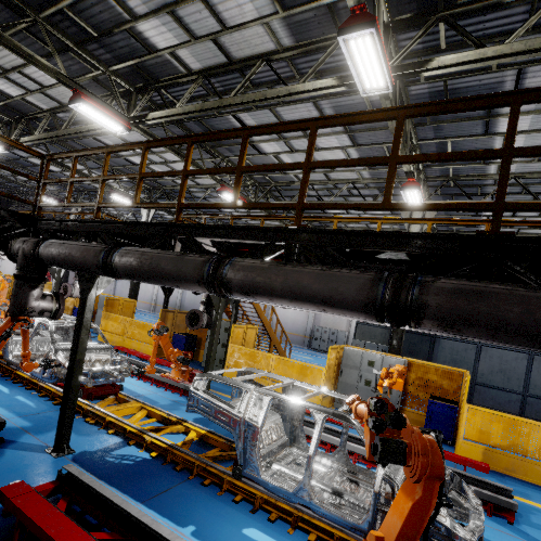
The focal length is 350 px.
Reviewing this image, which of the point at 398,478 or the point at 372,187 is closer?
the point at 398,478

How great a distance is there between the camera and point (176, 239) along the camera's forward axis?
5.16 metres

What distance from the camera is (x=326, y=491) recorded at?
5315 millimetres

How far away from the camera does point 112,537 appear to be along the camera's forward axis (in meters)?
3.80

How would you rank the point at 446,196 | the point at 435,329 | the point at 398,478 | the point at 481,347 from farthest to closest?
the point at 481,347 > the point at 446,196 > the point at 398,478 > the point at 435,329

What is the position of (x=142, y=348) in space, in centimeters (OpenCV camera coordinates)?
(-591, 365, 1550)

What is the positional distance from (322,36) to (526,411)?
56.1ft

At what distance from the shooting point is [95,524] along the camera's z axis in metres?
4.19

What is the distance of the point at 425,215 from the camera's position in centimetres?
1374

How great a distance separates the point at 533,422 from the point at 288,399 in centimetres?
738

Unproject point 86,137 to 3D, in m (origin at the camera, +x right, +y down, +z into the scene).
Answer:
(-8.10, -5.74, 15.48)

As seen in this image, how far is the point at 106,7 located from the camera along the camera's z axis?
8.21 meters

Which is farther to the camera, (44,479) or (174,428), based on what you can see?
(174,428)

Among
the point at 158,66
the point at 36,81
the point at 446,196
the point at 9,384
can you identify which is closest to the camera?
the point at 9,384

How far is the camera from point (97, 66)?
1015cm

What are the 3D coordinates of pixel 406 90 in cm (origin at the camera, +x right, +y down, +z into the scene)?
(339, -447, 932)

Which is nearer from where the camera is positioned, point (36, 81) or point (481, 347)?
point (36, 81)

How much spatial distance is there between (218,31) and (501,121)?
7.73 meters

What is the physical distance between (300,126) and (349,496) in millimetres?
5446

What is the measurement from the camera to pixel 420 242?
3.59 meters

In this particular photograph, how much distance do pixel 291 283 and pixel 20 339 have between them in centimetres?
995

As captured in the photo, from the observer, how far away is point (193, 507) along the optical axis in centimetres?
491

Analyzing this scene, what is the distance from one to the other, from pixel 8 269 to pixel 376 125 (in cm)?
4635
